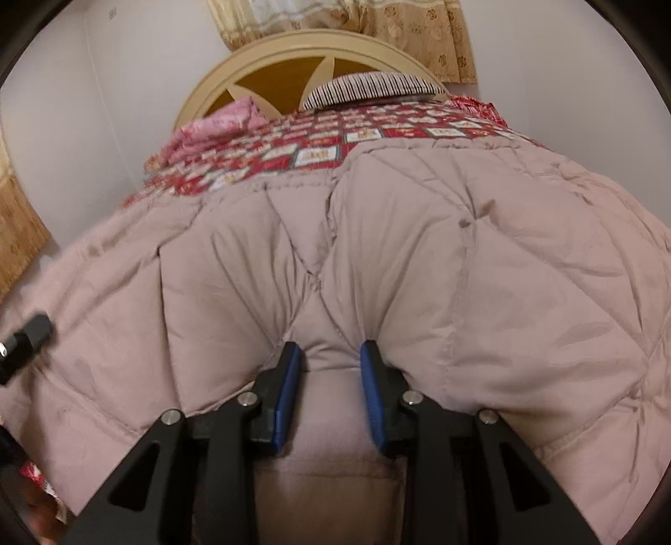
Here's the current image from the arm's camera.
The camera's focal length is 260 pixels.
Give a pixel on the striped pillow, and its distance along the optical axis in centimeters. (373, 84), 85.6 cm
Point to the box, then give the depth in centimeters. box not found
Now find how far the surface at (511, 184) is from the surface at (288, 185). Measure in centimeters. 15.5 cm
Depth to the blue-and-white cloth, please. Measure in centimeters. not in view
